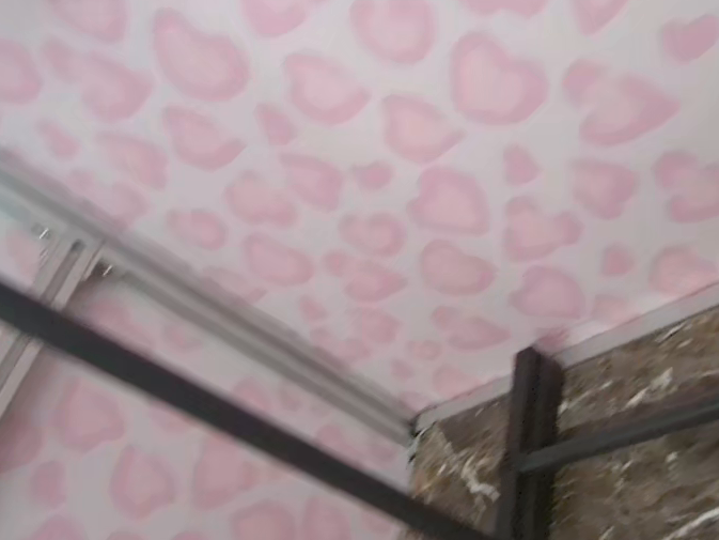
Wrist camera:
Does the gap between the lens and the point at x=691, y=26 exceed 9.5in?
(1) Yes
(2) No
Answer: 1
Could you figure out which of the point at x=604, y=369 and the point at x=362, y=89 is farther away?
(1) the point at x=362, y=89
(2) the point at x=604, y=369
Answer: 2
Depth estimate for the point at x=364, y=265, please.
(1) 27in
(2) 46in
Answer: 1
